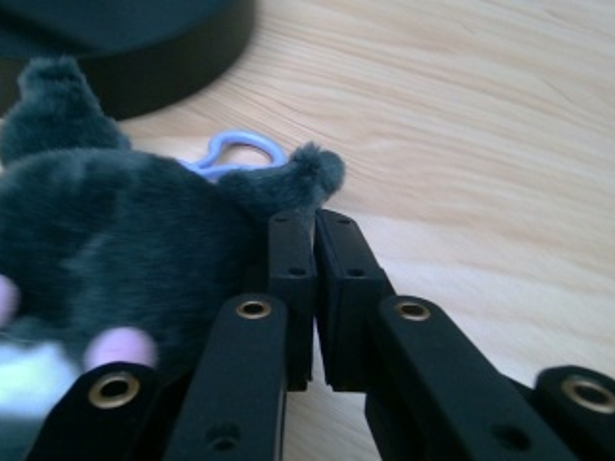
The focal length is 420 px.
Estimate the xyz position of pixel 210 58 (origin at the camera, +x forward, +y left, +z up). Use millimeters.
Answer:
(163, 39, 68)

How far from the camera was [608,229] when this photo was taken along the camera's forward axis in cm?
15.5

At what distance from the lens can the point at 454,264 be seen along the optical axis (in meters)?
0.139

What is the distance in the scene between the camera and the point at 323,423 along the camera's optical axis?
0.108m

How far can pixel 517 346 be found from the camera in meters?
0.127

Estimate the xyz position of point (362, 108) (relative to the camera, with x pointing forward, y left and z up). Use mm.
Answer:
(174, -22, 50)

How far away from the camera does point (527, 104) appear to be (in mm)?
188

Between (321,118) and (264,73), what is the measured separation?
0.035m

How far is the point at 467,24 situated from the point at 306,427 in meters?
0.207

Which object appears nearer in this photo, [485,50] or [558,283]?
[558,283]

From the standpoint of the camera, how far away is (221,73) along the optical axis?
17.4 cm

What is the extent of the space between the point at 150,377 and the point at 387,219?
104 mm

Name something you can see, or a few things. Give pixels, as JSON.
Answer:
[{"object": "plush toy", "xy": [106, 250]}]

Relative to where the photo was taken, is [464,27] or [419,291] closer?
[419,291]

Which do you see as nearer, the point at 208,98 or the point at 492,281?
the point at 492,281

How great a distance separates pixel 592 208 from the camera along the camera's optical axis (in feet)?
0.525

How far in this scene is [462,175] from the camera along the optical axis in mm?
160

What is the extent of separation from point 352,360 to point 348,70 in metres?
0.143
